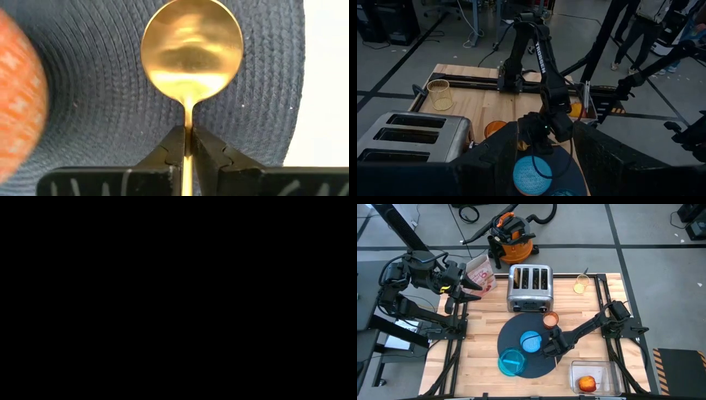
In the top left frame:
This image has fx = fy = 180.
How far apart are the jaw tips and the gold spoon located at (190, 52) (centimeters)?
about 4.6 centimeters
